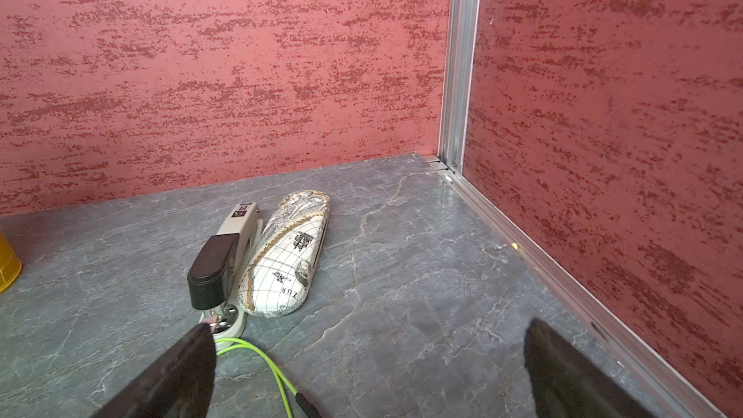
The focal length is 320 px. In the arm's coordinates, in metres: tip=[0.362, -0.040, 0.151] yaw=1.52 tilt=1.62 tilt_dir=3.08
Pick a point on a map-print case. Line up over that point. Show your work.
Map-print case: pixel (284, 258)
Spot straight below the gripper: below the image
Offset right in the image ≈ -0.078 m
Offset up in the image ≈ 0.158 m
Image right, in the arm's axes = (cos(yaw), sin(yaw)) = (cos(1.52), sin(1.52)) = (0.051, 0.999)
Image up, in the arm's axes = (-sin(yaw), cos(yaw)) = (-0.999, 0.051)
Move = offset right * image right + offset up * image up = -0.078 * (0.051, 0.999) + 0.158 * (-0.999, 0.051) = (-0.162, -0.070) m
New position = tip + move = (0.362, -0.040) + (-0.162, -0.070) = (0.200, -0.110) m
Length of the move = sqrt((-0.162)^2 + (-0.070)^2) = 0.176 m
Lined up before moving (within 0.02 m)? 0.176 >= 0.02, so no
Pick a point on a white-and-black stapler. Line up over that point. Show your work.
White-and-black stapler: pixel (224, 269)
Spot straight below the gripper: below the image
Offset right in the image ≈ -0.114 m
Offset up in the image ≈ 0.125 m
Image right, in the arm's axes = (cos(yaw), sin(yaw)) = (cos(1.52), sin(1.52)) = (0.051, 0.999)
Image up, in the arm's axes = (-sin(yaw), cos(yaw)) = (-0.999, 0.051)
Move = offset right * image right + offset up * image up = -0.114 * (0.051, 0.999) + 0.125 * (-0.999, 0.051) = (-0.131, -0.108) m
New position = tip + move = (0.362, -0.040) + (-0.131, -0.108) = (0.231, -0.148) m
Length of the move = sqrt((-0.131)^2 + (-0.108)^2) = 0.170 m
Lined up before moving (within 0.02 m)? 0.170 >= 0.02, so no
